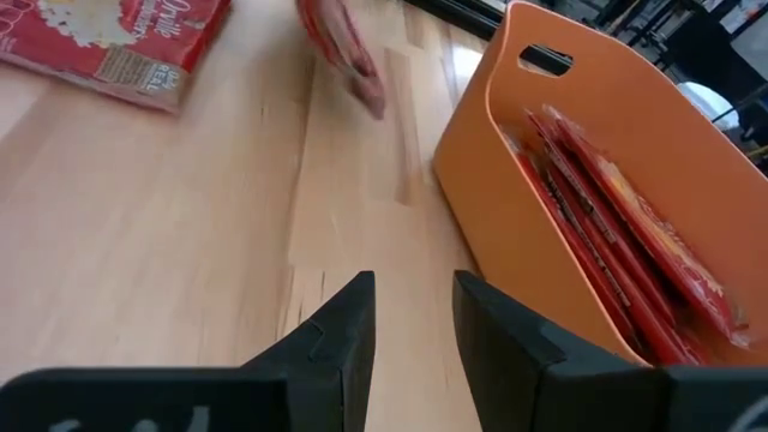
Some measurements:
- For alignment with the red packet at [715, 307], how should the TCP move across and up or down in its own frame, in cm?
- 17.2cm right and 6.5cm down
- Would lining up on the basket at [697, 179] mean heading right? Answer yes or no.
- yes
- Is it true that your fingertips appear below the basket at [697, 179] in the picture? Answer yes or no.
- yes
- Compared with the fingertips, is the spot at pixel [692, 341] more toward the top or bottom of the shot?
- bottom
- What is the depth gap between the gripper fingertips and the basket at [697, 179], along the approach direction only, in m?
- 0.180m
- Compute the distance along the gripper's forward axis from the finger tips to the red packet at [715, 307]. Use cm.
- 8.5cm
